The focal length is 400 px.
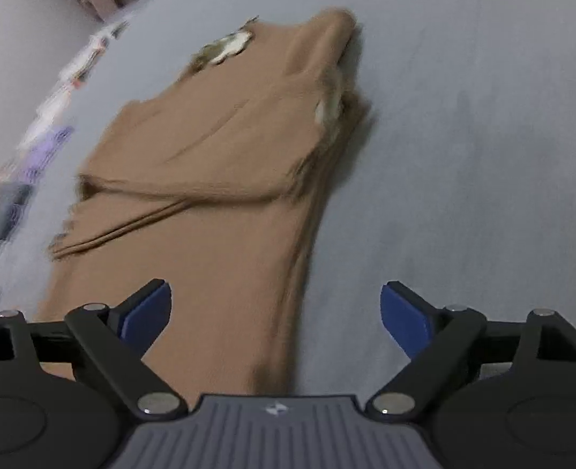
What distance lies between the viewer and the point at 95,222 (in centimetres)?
39.4

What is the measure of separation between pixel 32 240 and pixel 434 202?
58.4 centimetres

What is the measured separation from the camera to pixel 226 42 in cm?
46.0

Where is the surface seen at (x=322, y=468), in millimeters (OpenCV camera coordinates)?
(5, 33, 49)

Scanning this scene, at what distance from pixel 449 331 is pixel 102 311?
0.082 metres

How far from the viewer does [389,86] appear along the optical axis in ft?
0.864

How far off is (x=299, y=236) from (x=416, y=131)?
0.095 meters

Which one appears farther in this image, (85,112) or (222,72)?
(85,112)

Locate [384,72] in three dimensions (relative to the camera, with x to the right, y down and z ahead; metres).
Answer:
(0.073, -0.118, 0.274)

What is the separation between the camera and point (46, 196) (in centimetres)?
61.5

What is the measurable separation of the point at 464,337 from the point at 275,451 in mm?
48

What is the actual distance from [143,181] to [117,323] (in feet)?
0.969

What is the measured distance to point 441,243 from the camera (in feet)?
0.602

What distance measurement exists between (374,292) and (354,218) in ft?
0.162

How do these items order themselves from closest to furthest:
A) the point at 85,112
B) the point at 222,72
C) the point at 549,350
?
the point at 549,350 → the point at 222,72 → the point at 85,112

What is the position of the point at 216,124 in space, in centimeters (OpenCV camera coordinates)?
(-6.6, -10.2, 35.9)

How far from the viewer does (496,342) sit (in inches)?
3.16

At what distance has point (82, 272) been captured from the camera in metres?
0.367

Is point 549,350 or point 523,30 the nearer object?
point 549,350

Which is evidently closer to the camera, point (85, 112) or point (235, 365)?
point (235, 365)

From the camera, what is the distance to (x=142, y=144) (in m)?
0.432

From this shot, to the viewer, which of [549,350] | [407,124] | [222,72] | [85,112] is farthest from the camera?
[85,112]

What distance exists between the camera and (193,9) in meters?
0.745
